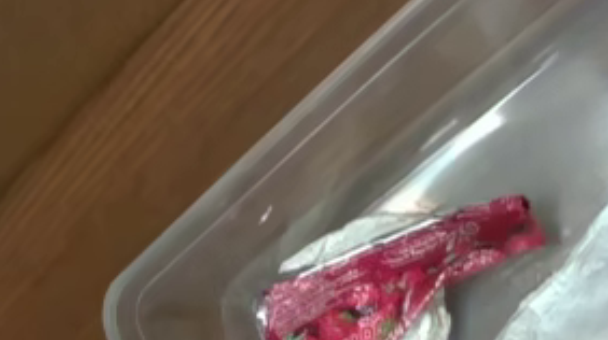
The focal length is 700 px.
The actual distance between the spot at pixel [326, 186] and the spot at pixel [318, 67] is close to 74 millimetres.
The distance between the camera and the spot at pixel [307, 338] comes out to 312 millimetres.
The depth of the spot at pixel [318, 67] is 399 millimetres.
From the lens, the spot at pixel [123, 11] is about 450 millimetres away.
